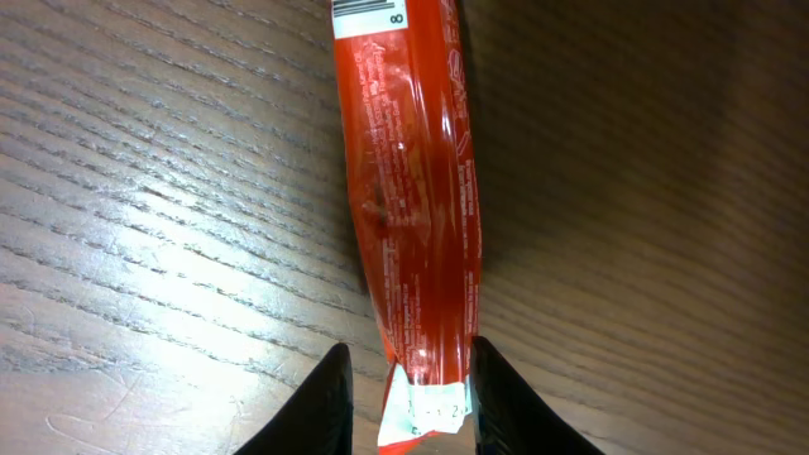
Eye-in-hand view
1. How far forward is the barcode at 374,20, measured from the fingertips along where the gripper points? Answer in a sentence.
Measured along the approach axis, the fingertips are short of the barcode at 374,20 by 1.7 centimeters.
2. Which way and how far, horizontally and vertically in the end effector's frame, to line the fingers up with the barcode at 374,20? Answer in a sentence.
To line the gripper up with the barcode at 374,20 in its own frame, it should move 0.5 centimeters to the left and 7.4 centimeters up.
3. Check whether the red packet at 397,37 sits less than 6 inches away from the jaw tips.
Yes
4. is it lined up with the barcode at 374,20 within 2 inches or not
No
